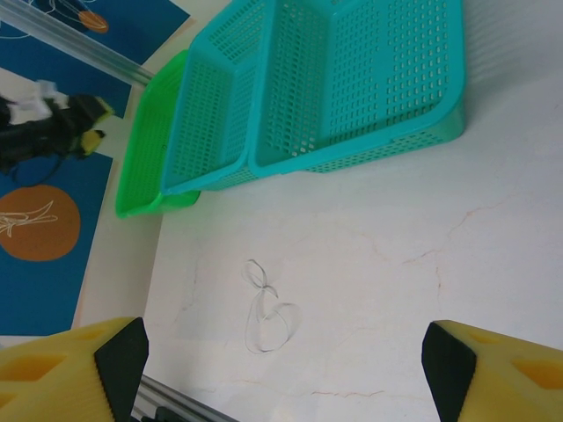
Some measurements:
Find the depth of the point at (374, 315). Answer in centimetres. Reply in plain English.
Answer: I'd estimate 37.7 cm.
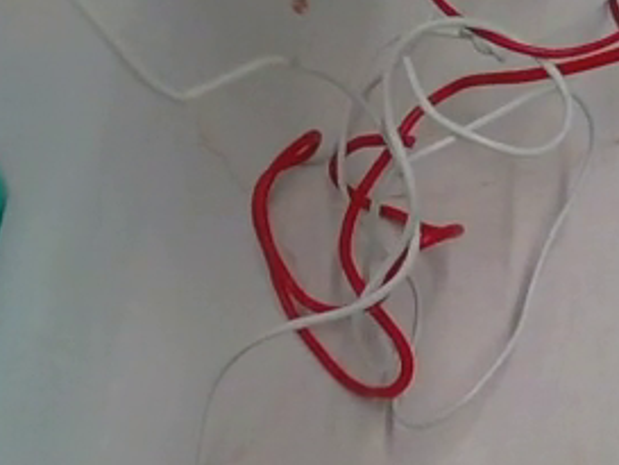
Find the depth of the point at (286, 334). Answer in centimetres. Reply in plain English.
Answer: I'd estimate 24.0 cm.
